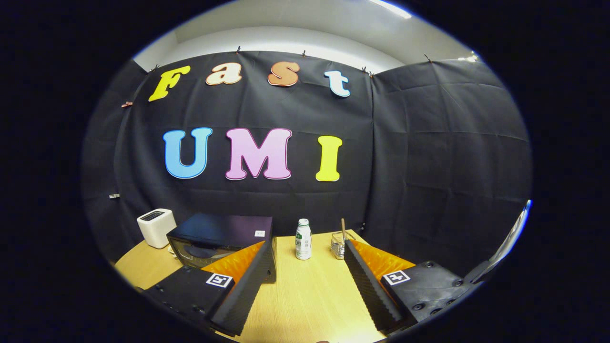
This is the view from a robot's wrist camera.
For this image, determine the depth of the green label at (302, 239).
Approximately 53.8 centimeters.

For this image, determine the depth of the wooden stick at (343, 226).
Approximately 62.5 centimeters.

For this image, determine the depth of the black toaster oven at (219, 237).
Approximately 35.1 centimeters.

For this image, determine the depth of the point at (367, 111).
Approximately 102.7 centimeters.

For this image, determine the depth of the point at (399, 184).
Approximately 90.0 centimeters.

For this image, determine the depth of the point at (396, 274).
Approximately 6.1 centimeters.

